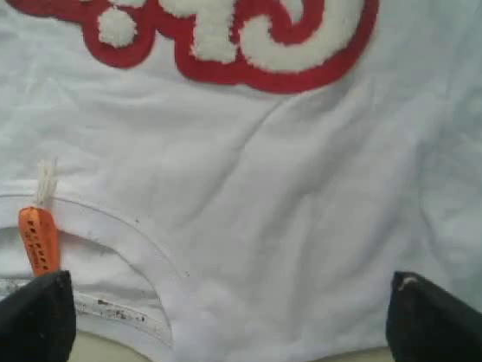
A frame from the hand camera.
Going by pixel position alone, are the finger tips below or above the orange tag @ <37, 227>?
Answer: In the frame, the finger tips are below the orange tag @ <37, 227>.
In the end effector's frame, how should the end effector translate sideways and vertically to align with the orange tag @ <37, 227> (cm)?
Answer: The gripper should go 10.3 centimetres left and 2.7 centimetres down.
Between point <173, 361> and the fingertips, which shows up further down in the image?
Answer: Point <173, 361> is further down in the image.
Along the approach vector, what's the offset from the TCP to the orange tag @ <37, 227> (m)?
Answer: 0.104 metres from the fingertips.
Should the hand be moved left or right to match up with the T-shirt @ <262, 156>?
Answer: From what I can see, right.
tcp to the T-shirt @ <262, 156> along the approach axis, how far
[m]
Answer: 0.117 metres or so.
